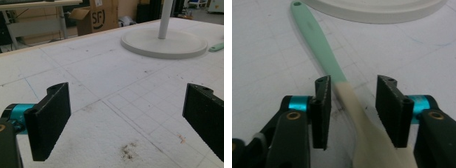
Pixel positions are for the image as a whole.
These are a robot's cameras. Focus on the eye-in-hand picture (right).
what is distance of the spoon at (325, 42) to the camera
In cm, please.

13.4 centimeters.

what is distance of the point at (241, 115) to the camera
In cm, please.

9.9 centimeters.

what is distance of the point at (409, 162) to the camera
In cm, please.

8.4 centimeters.

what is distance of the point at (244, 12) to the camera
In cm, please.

15.0 centimeters.

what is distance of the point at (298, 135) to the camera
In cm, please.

5.6 centimeters.

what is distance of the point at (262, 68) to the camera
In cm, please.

11.7 centimeters.

